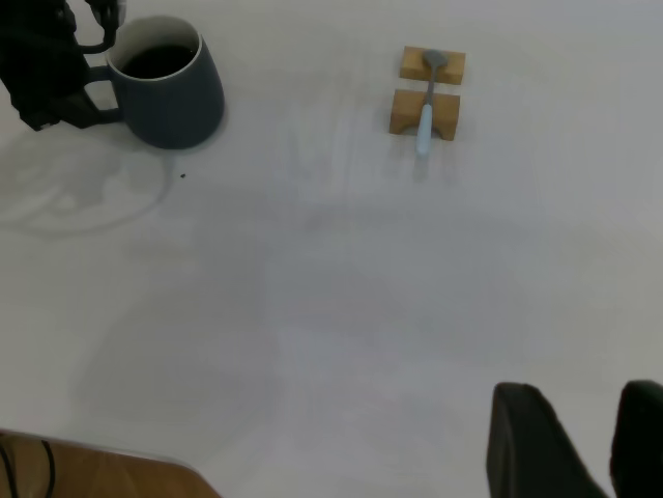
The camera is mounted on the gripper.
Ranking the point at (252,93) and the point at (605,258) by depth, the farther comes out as the point at (252,93).
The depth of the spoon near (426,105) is 560 millimetres.
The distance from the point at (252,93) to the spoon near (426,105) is 169 millimetres.
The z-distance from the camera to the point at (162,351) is 482 millimetres.
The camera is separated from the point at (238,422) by 455 millimetres.
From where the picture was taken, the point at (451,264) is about 520 millimetres away.
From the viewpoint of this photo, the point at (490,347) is 484 millimetres away.
